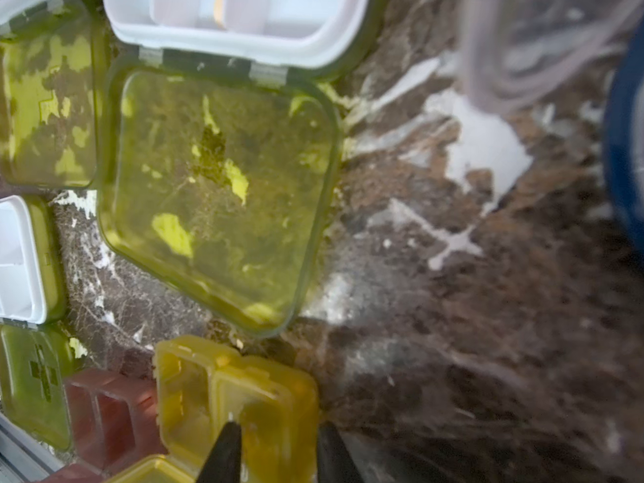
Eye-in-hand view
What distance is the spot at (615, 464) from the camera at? About 8.1 centimetres.
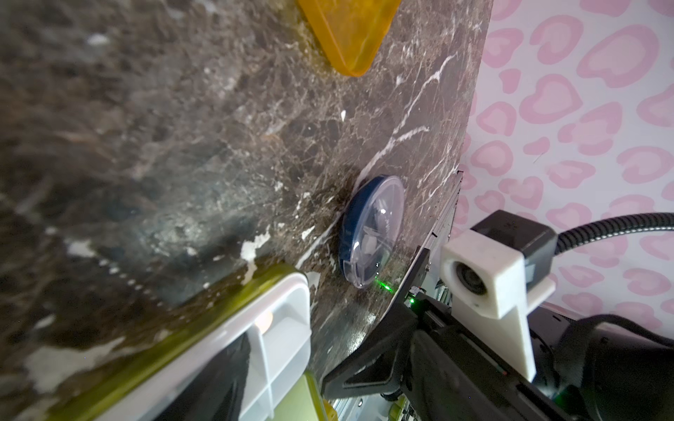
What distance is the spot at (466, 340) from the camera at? About 15.7 centimetres.
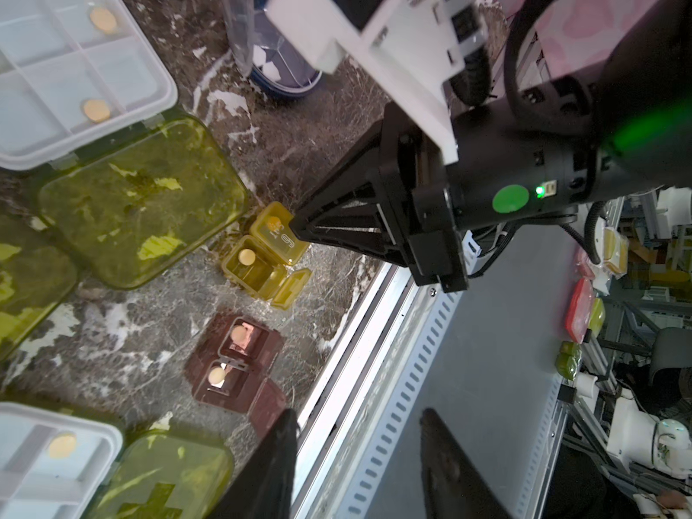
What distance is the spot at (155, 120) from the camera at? About 17.9 centimetres.
